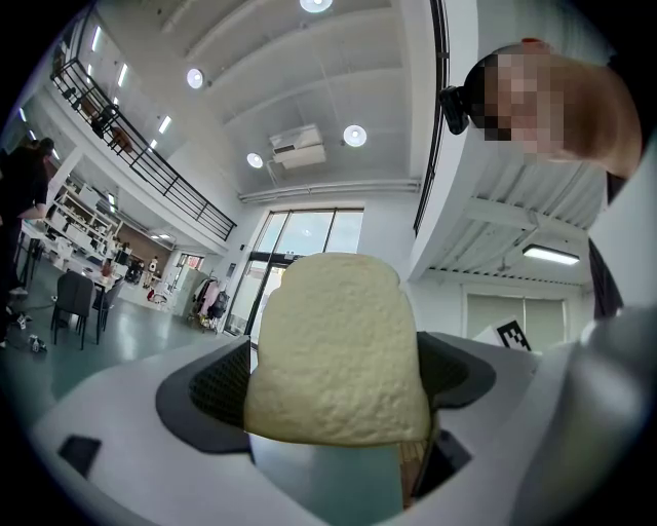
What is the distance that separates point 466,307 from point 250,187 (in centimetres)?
769.5

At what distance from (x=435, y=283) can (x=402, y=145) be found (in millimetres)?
3659

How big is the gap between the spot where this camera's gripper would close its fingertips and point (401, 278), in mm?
3155

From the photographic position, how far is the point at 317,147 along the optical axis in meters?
3.436

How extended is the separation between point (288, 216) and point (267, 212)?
931 millimetres

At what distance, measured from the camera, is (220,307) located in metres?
3.386

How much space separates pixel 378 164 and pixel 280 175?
11.458 feet

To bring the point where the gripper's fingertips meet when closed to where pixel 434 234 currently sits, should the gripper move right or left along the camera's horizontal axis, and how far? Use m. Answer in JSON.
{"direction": "right", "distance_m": 1.110}

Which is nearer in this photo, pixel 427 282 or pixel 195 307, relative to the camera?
pixel 427 282

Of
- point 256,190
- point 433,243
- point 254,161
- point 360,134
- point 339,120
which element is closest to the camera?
point 433,243

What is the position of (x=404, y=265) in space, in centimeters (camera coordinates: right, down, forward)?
(152.8, 8.5, 300.1)

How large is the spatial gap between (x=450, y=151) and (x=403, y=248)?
2455mm

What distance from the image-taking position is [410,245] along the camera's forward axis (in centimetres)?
313.0

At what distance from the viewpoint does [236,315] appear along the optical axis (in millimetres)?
4062

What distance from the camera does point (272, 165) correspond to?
4.689m

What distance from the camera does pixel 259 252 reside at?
470.6cm

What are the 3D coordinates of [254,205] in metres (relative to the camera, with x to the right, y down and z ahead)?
(-2.964, -2.153, 5.454)

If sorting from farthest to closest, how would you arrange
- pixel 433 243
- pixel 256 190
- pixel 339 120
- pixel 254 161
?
pixel 256 190 → pixel 254 161 → pixel 339 120 → pixel 433 243

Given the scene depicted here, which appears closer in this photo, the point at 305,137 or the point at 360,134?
the point at 360,134

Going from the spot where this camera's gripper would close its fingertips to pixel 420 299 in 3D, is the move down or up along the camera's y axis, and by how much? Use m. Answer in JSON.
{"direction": "down", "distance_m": 0.668}

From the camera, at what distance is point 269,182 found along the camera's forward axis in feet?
17.740

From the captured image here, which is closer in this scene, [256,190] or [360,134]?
[360,134]

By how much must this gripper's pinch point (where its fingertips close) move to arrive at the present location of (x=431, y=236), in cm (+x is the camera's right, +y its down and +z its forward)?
(109.5, -32.3, 139.7)

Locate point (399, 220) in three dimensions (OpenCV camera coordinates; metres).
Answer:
(1.649, -0.981, 3.446)

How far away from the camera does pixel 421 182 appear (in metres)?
3.210

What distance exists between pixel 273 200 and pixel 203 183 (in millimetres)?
2470

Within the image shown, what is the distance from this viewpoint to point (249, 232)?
4.858 m
